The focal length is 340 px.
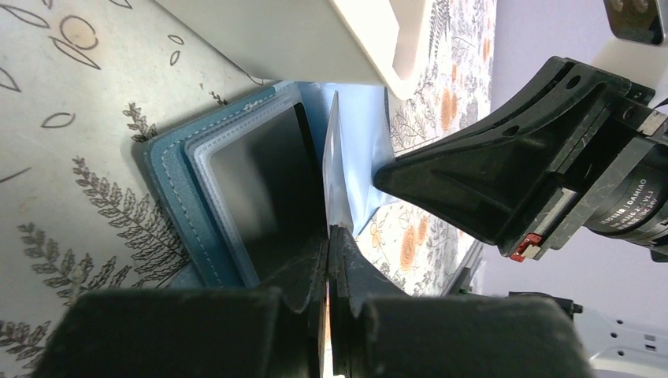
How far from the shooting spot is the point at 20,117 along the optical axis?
0.236 ft

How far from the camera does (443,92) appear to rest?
0.367 m

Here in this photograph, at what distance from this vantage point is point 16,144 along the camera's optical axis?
72 millimetres

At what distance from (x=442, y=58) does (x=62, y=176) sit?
35.2cm

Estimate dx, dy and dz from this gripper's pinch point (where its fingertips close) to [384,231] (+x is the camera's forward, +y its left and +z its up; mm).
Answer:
(105, -38, -11)

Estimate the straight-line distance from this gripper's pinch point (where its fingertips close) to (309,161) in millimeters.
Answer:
34

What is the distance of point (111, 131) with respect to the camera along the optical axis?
0.286ft

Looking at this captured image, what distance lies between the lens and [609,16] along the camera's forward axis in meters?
0.181

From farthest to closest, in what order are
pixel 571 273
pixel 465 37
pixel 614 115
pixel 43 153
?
pixel 571 273 > pixel 465 37 > pixel 614 115 > pixel 43 153

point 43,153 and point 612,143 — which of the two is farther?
point 612,143

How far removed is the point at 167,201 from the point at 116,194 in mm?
13

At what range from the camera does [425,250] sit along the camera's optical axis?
0.360 m

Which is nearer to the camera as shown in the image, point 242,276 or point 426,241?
point 242,276

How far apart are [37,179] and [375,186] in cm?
15.7

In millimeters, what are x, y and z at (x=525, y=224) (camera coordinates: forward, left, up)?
(177, -100, -16)

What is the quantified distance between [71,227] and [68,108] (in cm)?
2.8

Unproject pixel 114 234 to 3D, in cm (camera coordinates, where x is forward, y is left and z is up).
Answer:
(9.0, 5.9, -1.1)

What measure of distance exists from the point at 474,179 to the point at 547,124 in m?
0.044

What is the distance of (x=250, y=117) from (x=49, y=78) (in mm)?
55

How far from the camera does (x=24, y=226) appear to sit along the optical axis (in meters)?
0.074

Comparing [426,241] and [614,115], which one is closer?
[614,115]

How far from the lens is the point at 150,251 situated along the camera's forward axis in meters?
0.099

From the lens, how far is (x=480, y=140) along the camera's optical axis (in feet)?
0.585

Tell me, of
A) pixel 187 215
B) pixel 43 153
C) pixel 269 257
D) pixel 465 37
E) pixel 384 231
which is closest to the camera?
pixel 43 153

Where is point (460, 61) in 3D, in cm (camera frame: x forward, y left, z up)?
(42.4, -15.7, 16.6)

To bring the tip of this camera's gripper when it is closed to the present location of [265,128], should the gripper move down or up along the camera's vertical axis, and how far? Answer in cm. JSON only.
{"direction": "up", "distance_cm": 4.2}

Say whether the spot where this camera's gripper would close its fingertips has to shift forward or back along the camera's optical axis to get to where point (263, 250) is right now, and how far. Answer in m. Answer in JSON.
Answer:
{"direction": "back", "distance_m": 0.024}
